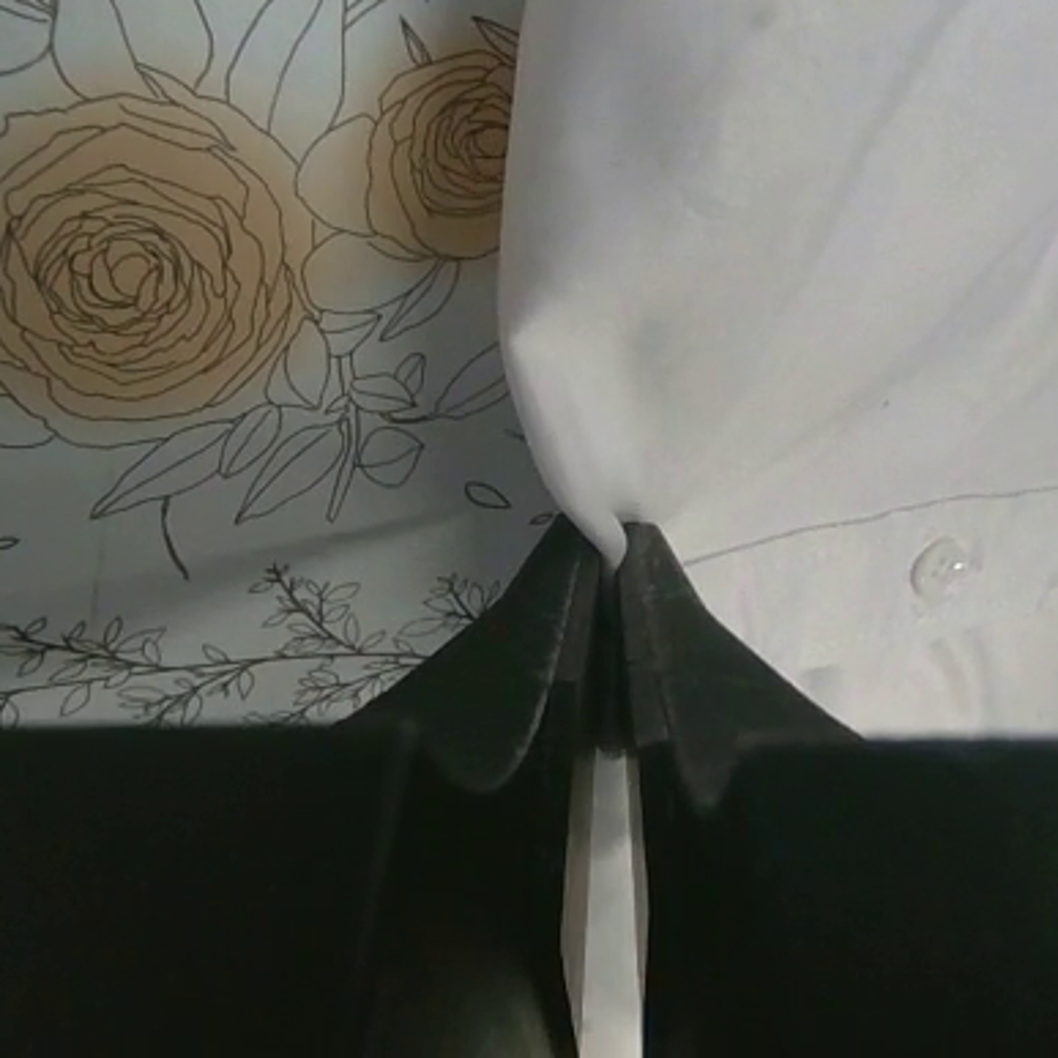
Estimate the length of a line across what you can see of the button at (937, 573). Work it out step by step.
True size ≈ 1.4 cm
Edges: (917, 594), (967, 544)
Size in pixels = √((967 - 917)² + (594 - 544)²) = 71 px
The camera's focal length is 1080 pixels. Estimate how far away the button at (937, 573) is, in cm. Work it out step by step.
Depth = focal length · true size / size in pixels = 1080 · 1.4 / 71 = 21.3 cm
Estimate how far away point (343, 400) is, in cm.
13.9
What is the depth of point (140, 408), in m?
0.12
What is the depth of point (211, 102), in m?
0.11
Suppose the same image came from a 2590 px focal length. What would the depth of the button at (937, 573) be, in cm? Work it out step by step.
Depth = focal length · true size / size in pixels = 2590 · 1.4 / 71 = 51.1 cm
